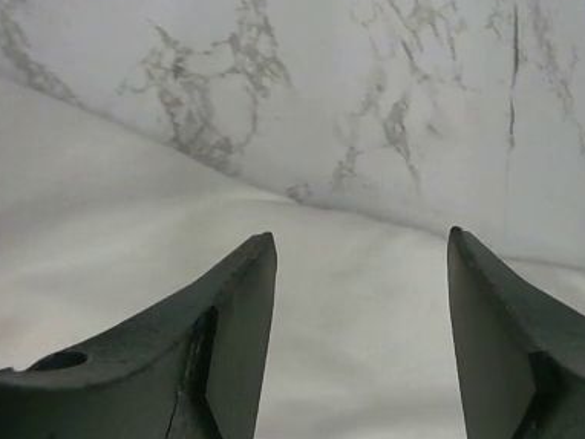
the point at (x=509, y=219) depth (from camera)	321 mm
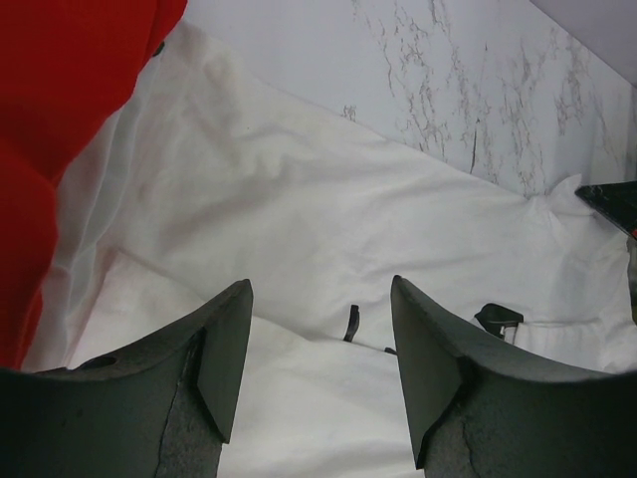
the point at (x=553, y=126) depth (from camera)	477 mm
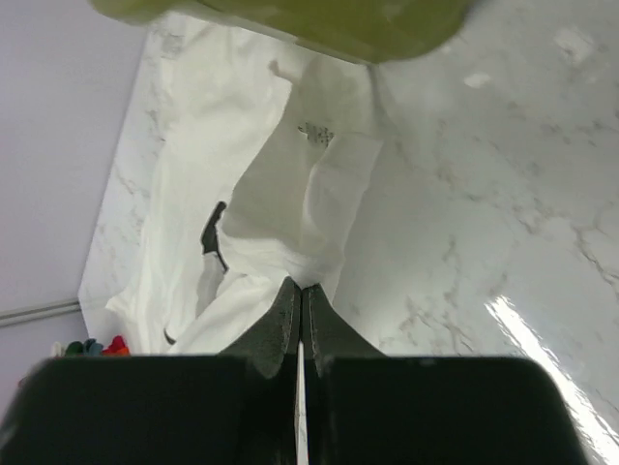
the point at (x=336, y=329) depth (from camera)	93 mm
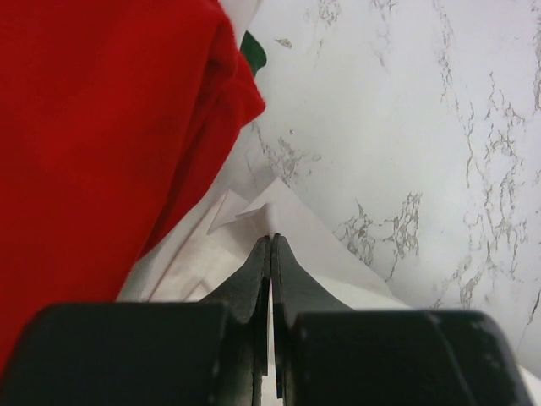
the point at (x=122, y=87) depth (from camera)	67 mm
